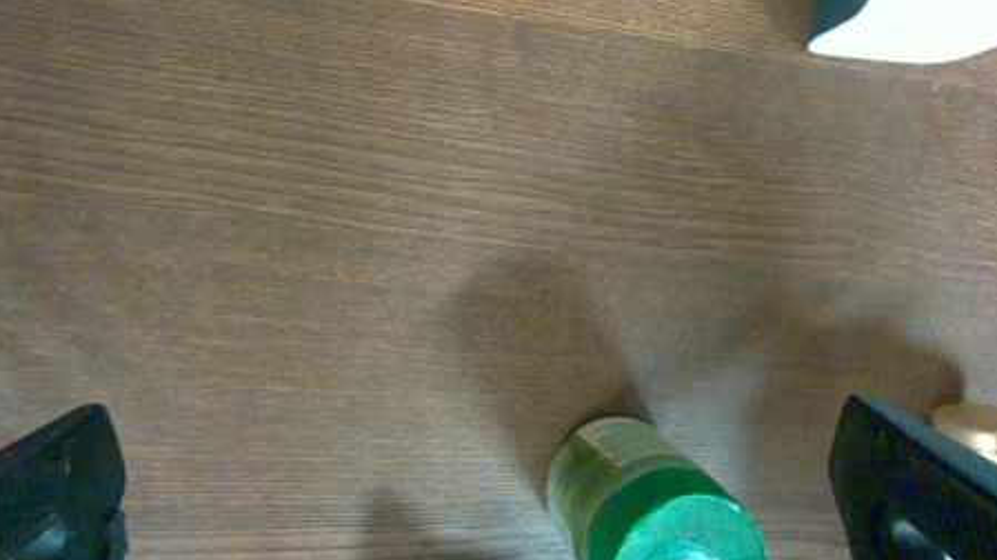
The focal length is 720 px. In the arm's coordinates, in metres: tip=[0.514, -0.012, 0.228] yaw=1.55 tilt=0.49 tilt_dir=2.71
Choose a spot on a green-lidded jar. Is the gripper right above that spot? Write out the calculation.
Green-lidded jar: at (660, 530)
Going straight down, the gripper lands at: (373, 253)
Offset right in the picture ≈ 0.103 m
Offset up in the picture ≈ -0.098 m
Picture right, in the arm's axes = (cos(yaw), sin(yaw)) = (cos(1.55), sin(1.55)) = (0.021, 1.000)
Picture up, in the arm's axes = (-sin(yaw), cos(yaw)) = (-1.000, 0.021)
Move = offset right × picture right + offset up × picture up = 0.103 × (0.021, 1.000) + (-0.098) × (-1.000, 0.021) = (0.100, 0.101) m
New position = tip + move = (0.514, -0.012) + (0.100, 0.101) = (0.614, 0.089) m
Distance to move = √(0.100² + 0.101²) = 0.142 m
Lined up (within 0.02 m)? 0.142 ≥ 0.02, so no
